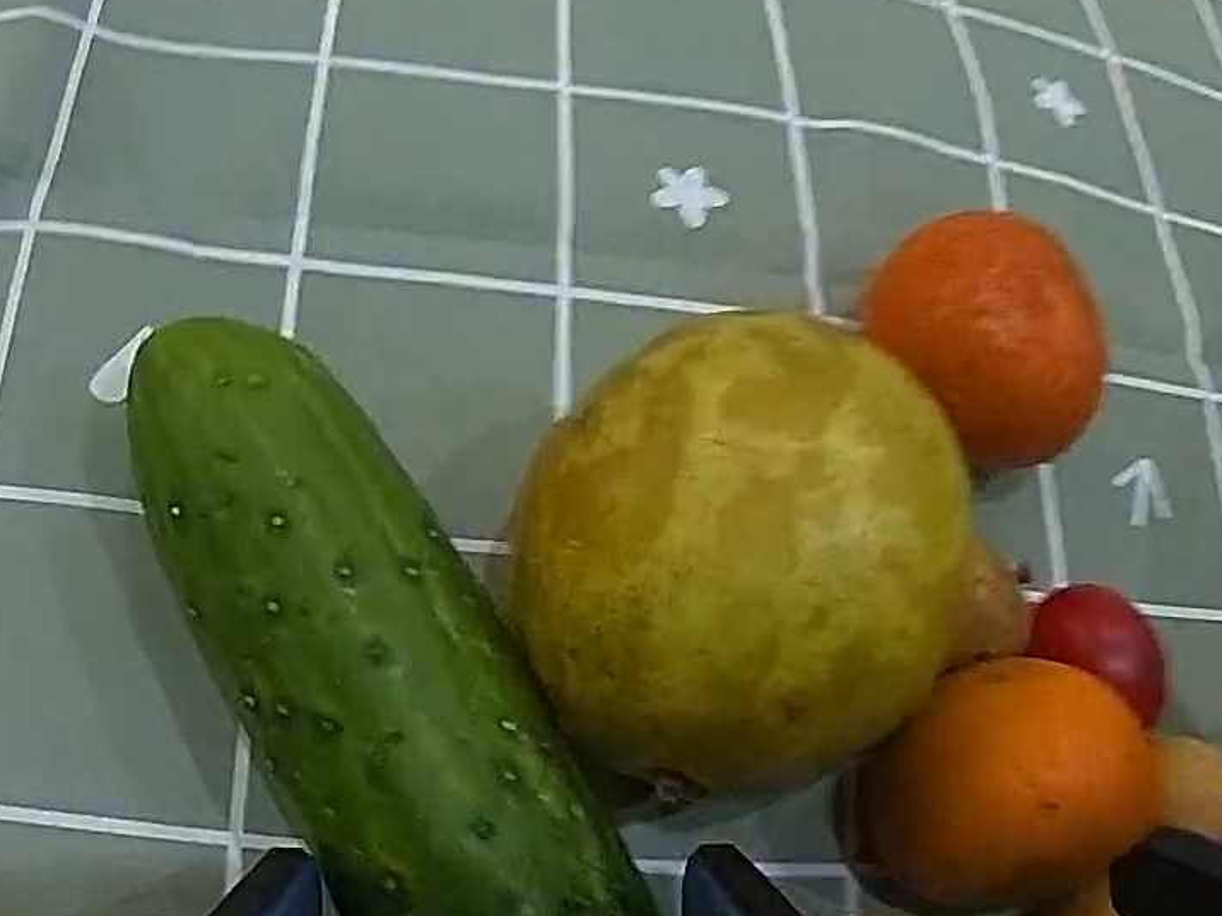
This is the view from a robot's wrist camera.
Query: Does the yellow-green fruit at (x=746, y=530) measure more than 3 cm in width?
Result: Yes.
Query: To place the smooth round orange at (x=983, y=306) at the yellow-green fruit at (x=746, y=530), which direction across the image would it travel, left or right?
Result: left
Query: Toward which side of the frame must the cucumber at (x=498, y=915) be moved to get to the smooth round orange at (x=983, y=306)? Say left or right.
Result: right
Query: When the smooth round orange at (x=983, y=306) is moved to the yellow-green fruit at (x=746, y=530), is the motion up or down in the image?
Result: down
Query: Judging by the image, which way, down or up, should the smooth round orange at (x=983, y=306) go to reach the cucumber at (x=498, y=915)?
Result: down
